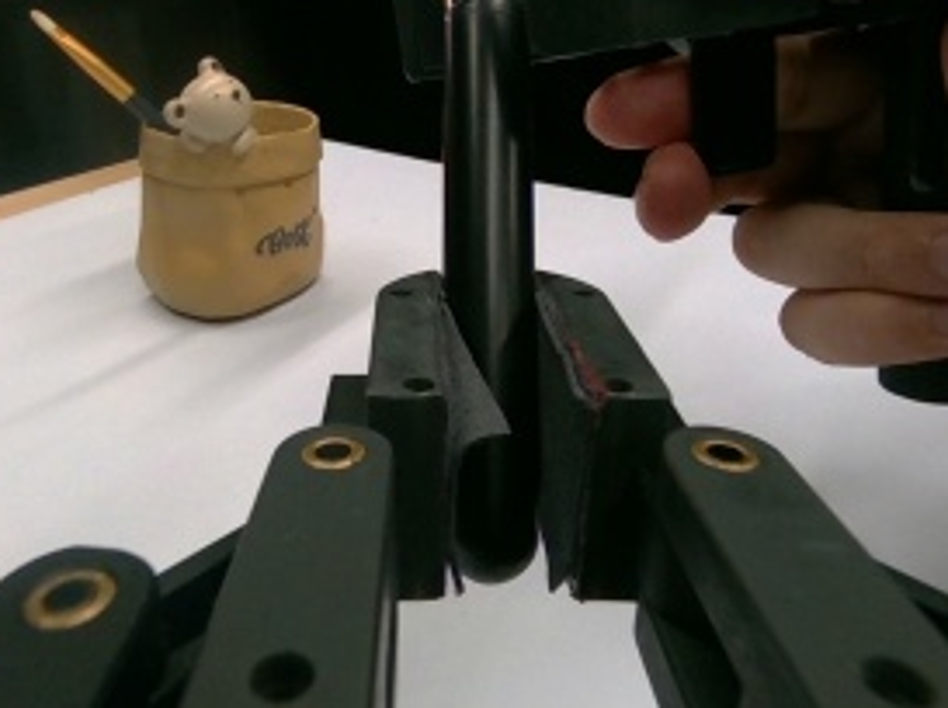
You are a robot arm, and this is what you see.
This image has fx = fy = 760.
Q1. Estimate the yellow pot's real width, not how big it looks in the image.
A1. Maybe 73 millimeters.

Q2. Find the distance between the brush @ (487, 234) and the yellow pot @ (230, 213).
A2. approx 233 millimeters

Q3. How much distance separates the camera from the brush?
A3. Looks like 87 millimeters.

